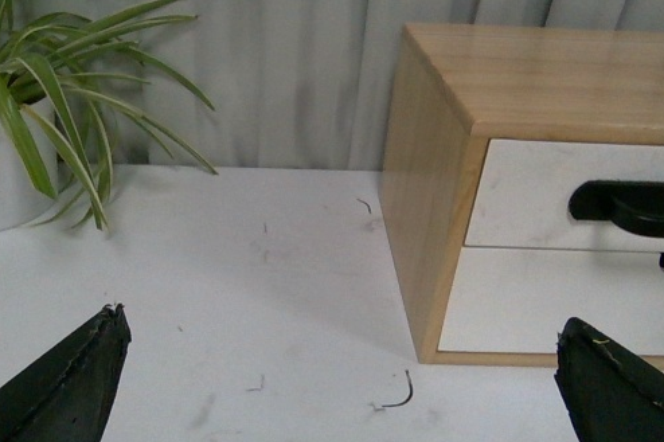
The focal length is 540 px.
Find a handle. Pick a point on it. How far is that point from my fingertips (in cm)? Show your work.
Where the fingertips would meet: pixel (333, 313), depth ~ 10.2 cm
Handle: pixel (648, 206), depth ~ 32.9 cm
Forward = object depth - fingertip depth = 32.9 - 10.2 = 22.7 cm
Right of the fingertips ~ 21.6 cm
Down from the fingertips ~ -1.8 cm
Total distance = sqrt(forward**2 + right**2 + down**2) = sqrt(22.7**2 + 21.6**2 + (-1.8)**2) = 31.4 cm
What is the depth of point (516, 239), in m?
0.361
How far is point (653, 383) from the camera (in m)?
0.079
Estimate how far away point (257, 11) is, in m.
0.597
